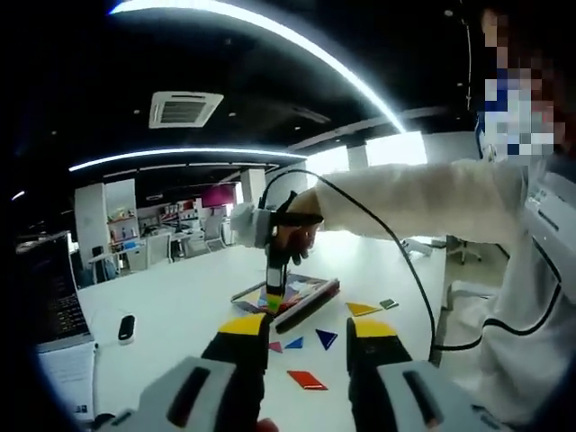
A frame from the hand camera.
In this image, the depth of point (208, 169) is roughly 4744 mm.
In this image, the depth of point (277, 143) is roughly 4236 mm.
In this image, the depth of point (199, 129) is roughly 2645 mm.
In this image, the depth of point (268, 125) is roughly 3218 mm.
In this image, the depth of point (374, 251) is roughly 714 mm.
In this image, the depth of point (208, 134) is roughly 2943 mm.
